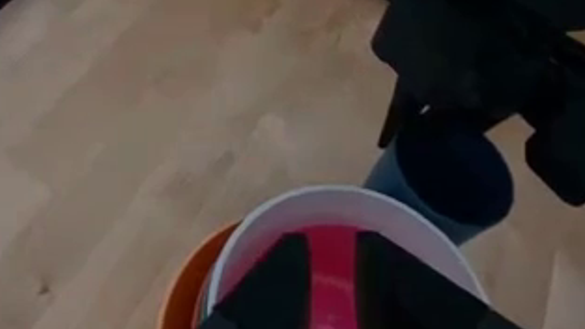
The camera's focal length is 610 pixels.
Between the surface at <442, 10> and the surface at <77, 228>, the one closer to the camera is the surface at <442, 10>.
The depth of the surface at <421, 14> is 28 cm.
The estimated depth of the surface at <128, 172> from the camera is 41 cm.
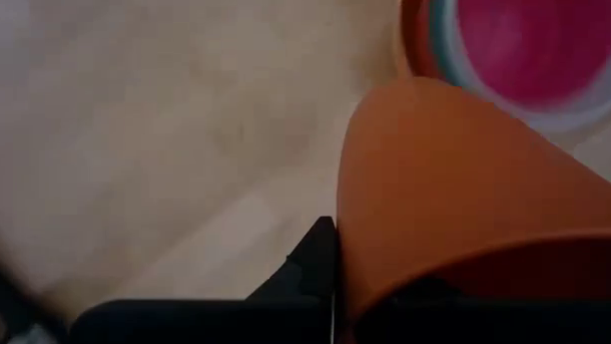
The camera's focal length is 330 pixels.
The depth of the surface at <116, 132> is 23 cm.
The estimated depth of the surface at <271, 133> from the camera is 24 cm.
